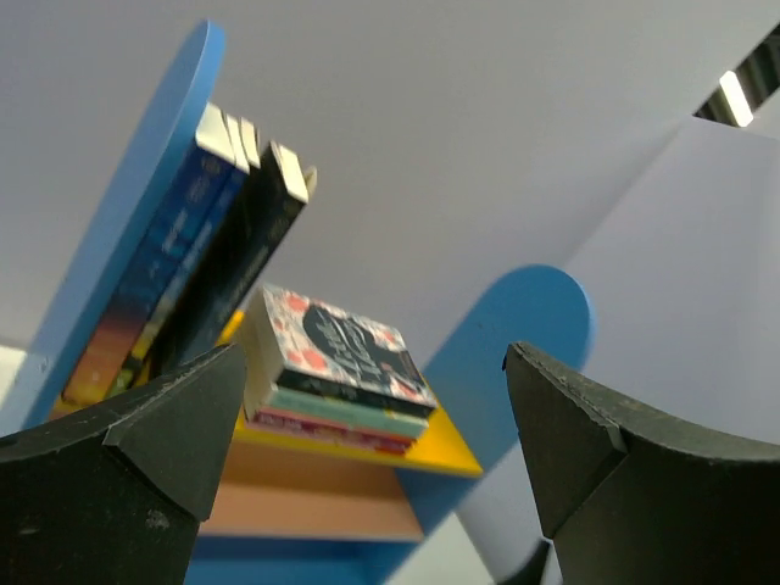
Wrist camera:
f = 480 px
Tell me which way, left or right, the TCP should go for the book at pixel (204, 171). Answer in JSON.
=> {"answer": "left"}
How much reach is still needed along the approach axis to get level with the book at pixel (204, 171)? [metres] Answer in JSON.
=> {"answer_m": 0.148}
